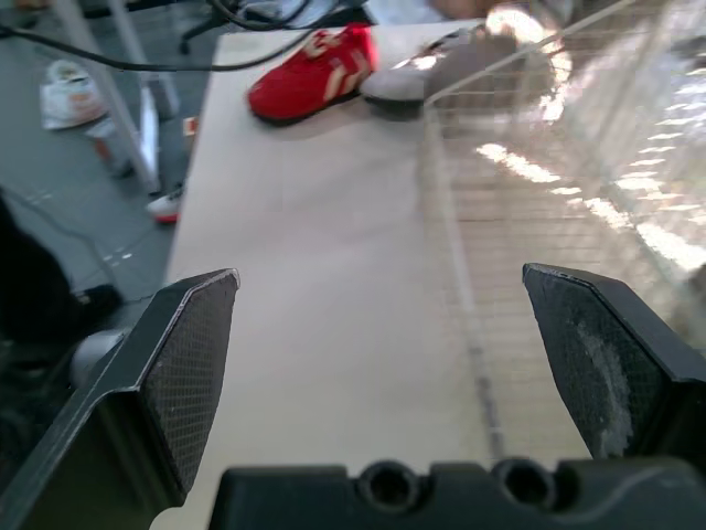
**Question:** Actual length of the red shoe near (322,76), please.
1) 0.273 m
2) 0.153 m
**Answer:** 2

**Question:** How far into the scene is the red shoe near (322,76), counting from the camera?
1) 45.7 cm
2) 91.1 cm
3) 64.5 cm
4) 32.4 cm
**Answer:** 1

